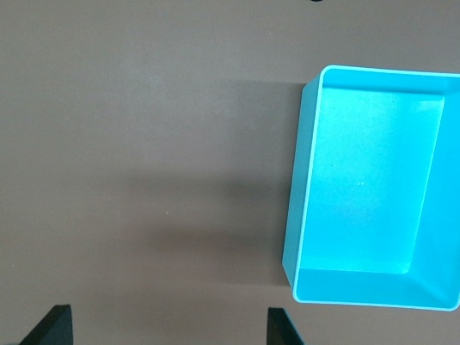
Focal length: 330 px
From the wrist camera's point of view, how high or low is the blue box located at 299,202 relative to the gripper's aim?
Answer:
13 mm up
How far across, left or right, is the blue box located at 299,202 from the jaws?
Answer:
163 mm right
how far in front of the tool tip is the blue box located at 299,202, along the approach
Answer:
310 mm
